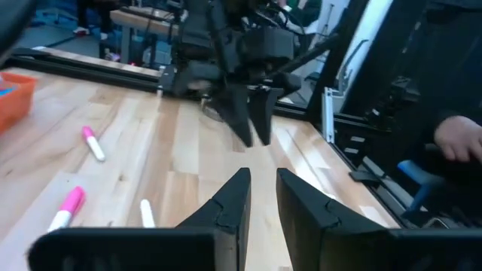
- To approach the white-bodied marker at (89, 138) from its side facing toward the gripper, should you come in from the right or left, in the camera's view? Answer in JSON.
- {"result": "right"}
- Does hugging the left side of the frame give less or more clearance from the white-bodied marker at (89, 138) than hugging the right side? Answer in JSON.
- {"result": "less"}
